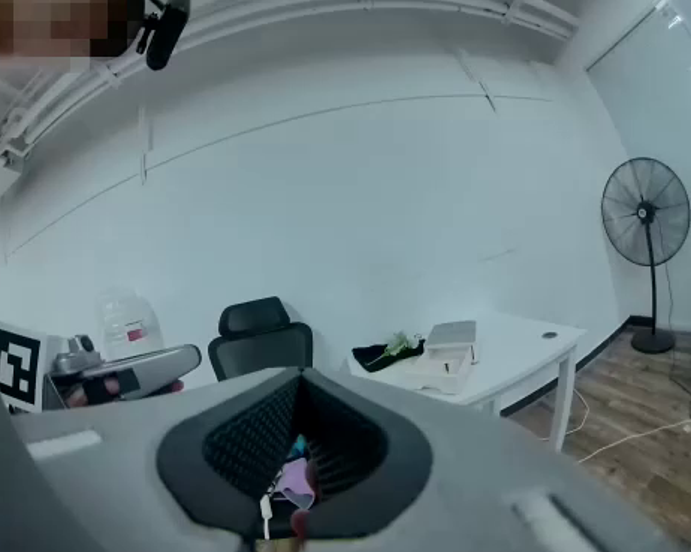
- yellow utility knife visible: No
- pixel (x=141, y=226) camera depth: 104 cm
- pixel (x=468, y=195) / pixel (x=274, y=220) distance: 112 cm
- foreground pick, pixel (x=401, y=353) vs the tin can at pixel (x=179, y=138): Not visible
